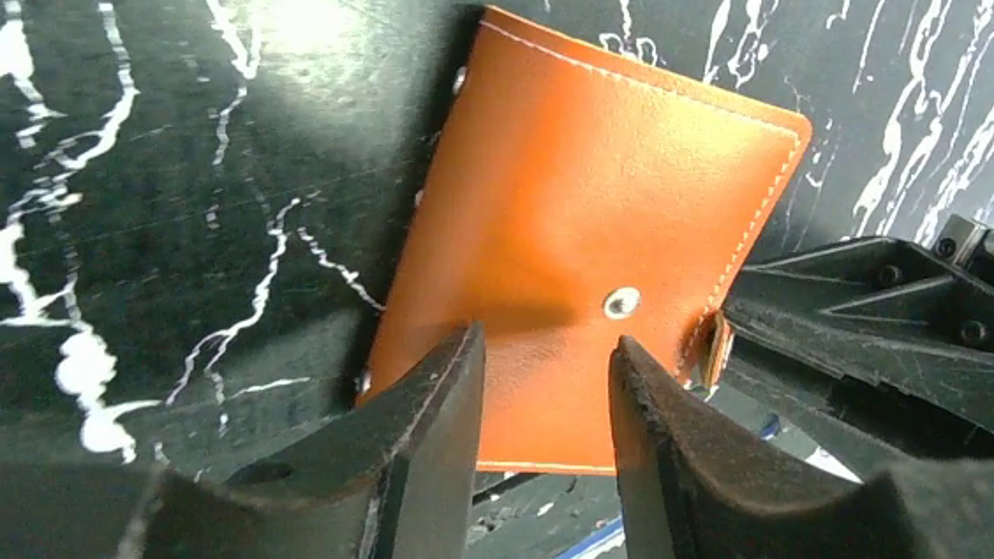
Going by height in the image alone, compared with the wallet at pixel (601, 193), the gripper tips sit lower.
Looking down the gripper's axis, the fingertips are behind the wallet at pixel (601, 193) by 1.8 centimetres.
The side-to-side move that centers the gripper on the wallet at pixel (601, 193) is 1.2 centimetres right.
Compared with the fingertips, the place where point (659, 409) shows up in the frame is lower.
